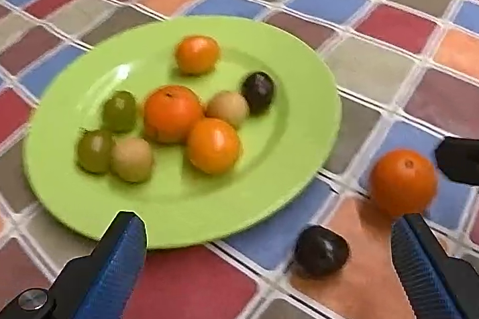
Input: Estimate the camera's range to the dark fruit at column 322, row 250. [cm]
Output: around 19.3 centimeters
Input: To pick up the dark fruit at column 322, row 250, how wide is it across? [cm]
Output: around 2.7 centimeters
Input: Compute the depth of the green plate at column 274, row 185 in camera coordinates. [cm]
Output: around 22.7 centimeters
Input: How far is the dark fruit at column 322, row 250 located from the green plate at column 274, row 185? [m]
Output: around 0.049 meters
